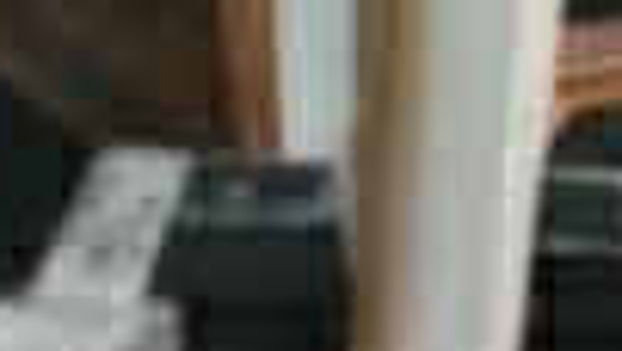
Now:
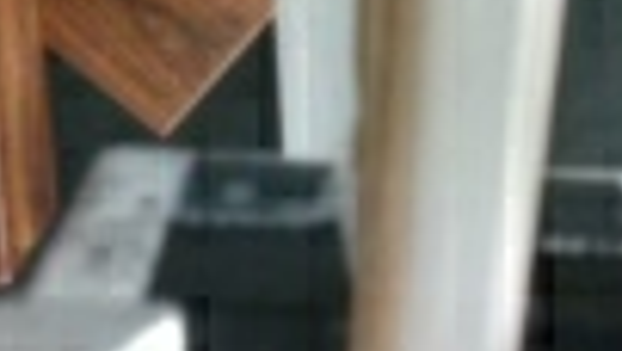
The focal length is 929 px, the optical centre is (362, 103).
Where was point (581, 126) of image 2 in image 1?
out of view
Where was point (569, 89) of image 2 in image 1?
out of view
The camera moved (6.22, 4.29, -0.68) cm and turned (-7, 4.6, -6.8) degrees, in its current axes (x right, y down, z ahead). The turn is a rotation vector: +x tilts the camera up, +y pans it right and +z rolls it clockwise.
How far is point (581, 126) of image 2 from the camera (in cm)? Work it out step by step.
Match in image 1: out of view, so can't triangulate
Depth by eye ≈ 63.0 cm
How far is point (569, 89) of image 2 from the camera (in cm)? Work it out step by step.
Match in image 1: out of view, so can't triangulate
Depth by eye ≈ 62.6 cm
